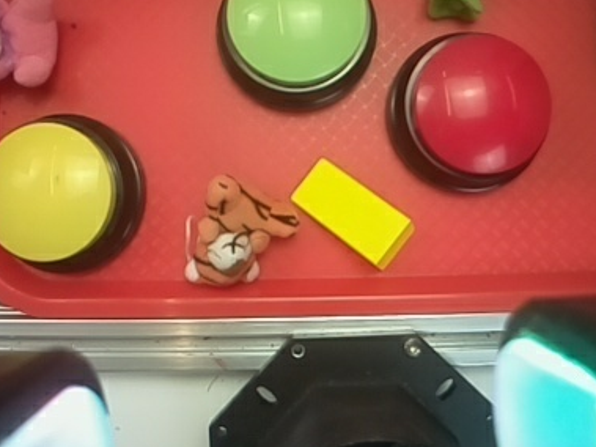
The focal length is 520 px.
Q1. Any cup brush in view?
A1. no

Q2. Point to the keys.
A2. I'd need a view that shows the keys, and this one doesn't.

Q3. At which pixel can you see the small plush tiger, and how far away, in millimeters?
A3. (230, 232), 261 millimetres

